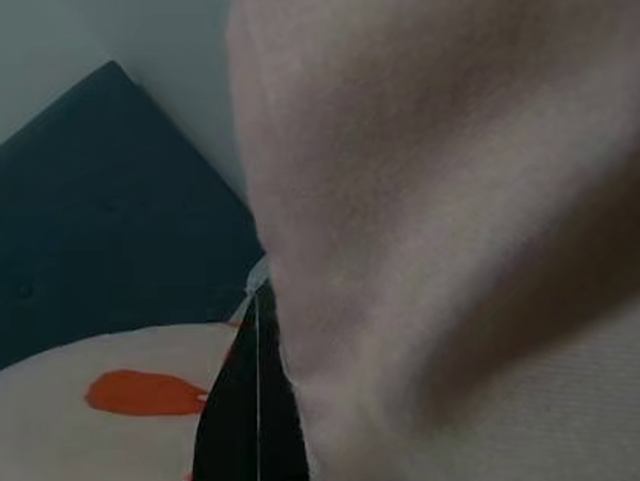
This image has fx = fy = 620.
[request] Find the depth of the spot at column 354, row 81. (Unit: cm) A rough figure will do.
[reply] Around 6 centimeters
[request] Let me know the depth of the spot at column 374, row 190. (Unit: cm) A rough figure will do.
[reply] Around 6 centimeters
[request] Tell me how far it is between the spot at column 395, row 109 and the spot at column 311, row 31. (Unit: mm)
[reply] Around 12 millimeters
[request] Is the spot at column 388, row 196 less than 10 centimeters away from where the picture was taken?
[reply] Yep
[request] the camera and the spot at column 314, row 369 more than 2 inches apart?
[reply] Yep
